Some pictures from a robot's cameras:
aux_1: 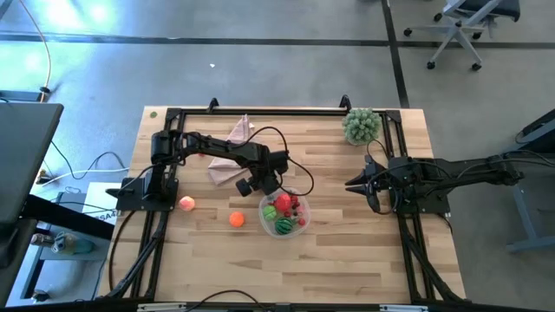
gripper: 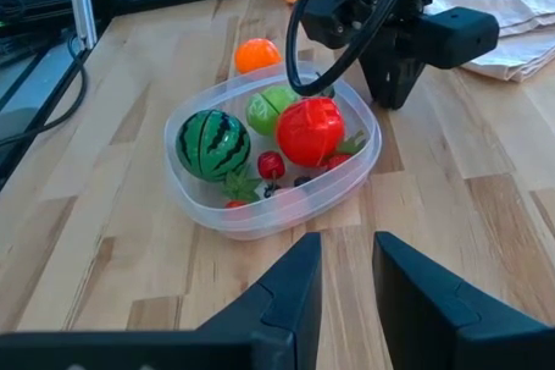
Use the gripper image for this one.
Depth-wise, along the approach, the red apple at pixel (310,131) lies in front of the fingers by 20 cm.
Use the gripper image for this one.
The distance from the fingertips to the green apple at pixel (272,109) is 25 cm.
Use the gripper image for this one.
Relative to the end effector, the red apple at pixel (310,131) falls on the left.
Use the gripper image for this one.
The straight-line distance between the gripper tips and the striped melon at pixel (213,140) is 22 cm.
